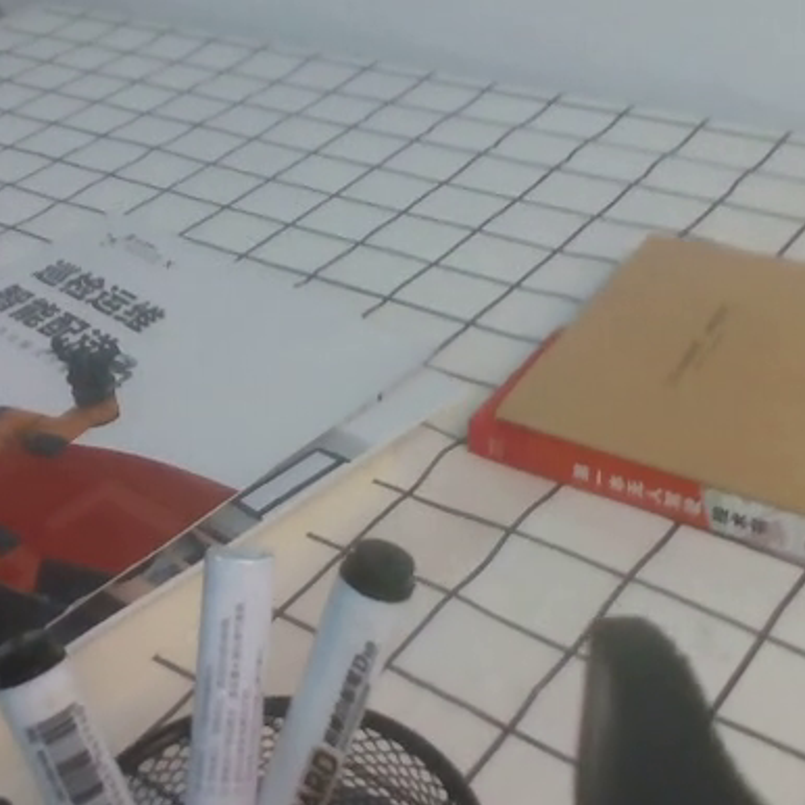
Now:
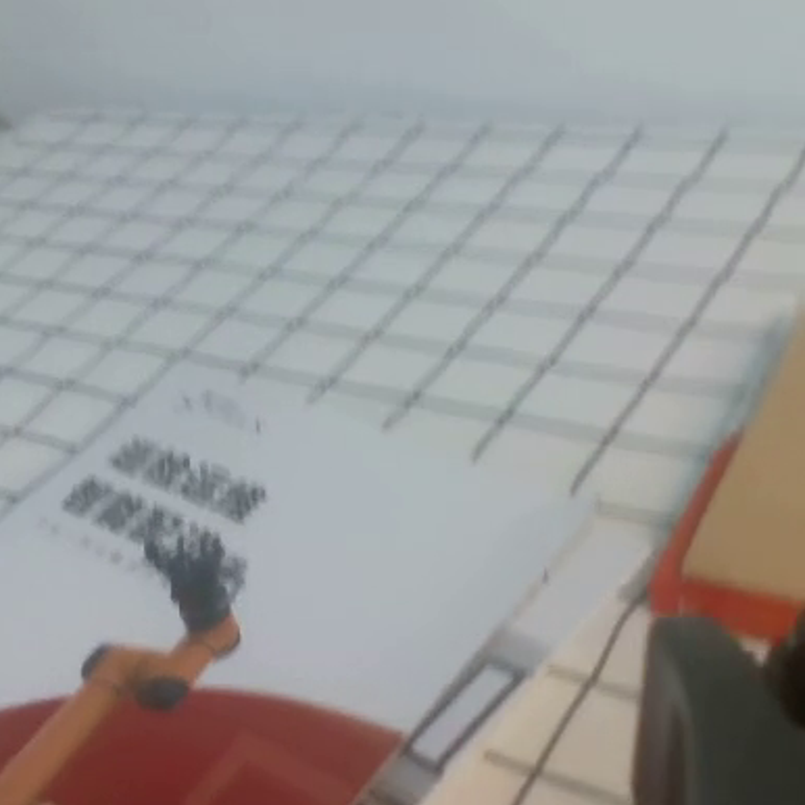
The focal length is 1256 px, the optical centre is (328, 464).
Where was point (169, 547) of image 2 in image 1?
[73, 342]
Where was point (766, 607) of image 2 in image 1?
[556, 445]
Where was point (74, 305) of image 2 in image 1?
[32, 167]
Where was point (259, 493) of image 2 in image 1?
[158, 313]
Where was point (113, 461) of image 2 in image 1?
[38, 276]
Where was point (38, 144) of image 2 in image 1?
[26, 33]
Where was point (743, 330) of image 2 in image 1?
[602, 258]
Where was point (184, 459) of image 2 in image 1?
[99, 282]
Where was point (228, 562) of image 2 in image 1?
[121, 358]
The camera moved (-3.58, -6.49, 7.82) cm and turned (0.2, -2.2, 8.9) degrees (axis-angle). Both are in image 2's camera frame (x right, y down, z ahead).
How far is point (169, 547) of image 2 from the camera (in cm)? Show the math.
In image 1: (73, 342)
Lens distortion: small
Without the rotation = (73, 342) rotated by (-0.2, 2.2, -8.9) degrees = (107, 384)
Disparity in y = 384 - 547 = -163 px
Pixels from centre = 384 - 464 = -80 px
Depth = (focal length · move down - pixels from centre · move ahead) / disparity = (1256 · (-6.49) - (-80) · 7.82) / (-163) = (-8151.44 - (-625.6)) / (-163) = -7525.84 / (-163) = 46.2 cm
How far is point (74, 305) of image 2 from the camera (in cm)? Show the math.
In image 1: (32, 167)
Lens distortion: small
Without the rotation = (32, 167) rotated by (-0.2, 2.2, -8.9) degrees = (41, 219)
Disparity in y = 219 - 305 = -86 px
Pixels from centre = 219 - 464 = -245 px
Depth = (focal length · move down - pixels from centre · move ahead) / disparity = (1256 · (-6.49) - (-245) · 7.82) / (-86) = (-8151.44 - (-1915.9)) / (-86) = -6235.54 / (-86) = 72.5 cm
